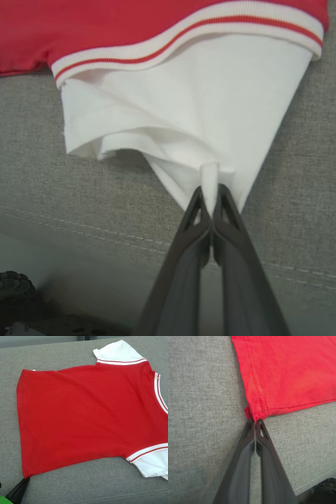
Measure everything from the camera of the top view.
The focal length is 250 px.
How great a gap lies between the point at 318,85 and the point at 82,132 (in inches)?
4.76

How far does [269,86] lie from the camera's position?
0.110 meters

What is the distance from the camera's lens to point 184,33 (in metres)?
0.128

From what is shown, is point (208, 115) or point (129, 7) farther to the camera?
point (129, 7)

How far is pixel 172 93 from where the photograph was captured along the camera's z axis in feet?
0.435

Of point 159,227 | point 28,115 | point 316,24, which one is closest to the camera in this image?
point 316,24

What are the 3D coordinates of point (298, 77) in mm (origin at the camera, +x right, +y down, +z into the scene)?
(58, -41, 107)

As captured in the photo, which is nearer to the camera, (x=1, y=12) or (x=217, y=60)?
(x=217, y=60)

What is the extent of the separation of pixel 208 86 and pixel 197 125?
0.020 meters

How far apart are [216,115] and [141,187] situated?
0.062 metres

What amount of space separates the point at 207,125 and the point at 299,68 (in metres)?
0.049

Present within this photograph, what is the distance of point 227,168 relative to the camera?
116 mm

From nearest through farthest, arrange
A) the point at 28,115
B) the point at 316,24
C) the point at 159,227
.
the point at 316,24, the point at 159,227, the point at 28,115

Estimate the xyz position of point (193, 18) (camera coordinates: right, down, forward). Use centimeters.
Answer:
(1.3, -7.4, 12.5)

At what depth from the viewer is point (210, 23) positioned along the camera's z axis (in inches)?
4.71

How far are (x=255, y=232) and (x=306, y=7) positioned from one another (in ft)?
0.350

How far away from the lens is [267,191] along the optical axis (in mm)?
120

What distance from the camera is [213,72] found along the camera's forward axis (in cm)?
12.2

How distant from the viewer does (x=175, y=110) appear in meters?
0.130

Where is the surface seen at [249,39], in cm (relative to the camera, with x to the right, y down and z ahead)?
(3.8, -6.0, 11.5)

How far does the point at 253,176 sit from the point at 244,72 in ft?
0.160

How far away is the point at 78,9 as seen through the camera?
169 mm
